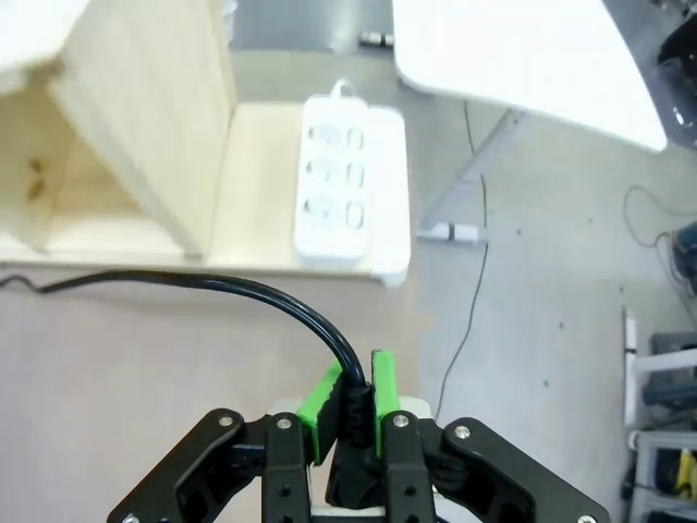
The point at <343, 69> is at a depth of 1.7 meters.
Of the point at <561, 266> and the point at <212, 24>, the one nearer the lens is the point at <212, 24>.
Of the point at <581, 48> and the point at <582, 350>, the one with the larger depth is the point at <582, 350>.
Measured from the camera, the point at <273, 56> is 1.6 meters away.
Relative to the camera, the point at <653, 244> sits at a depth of 1.6 meters.
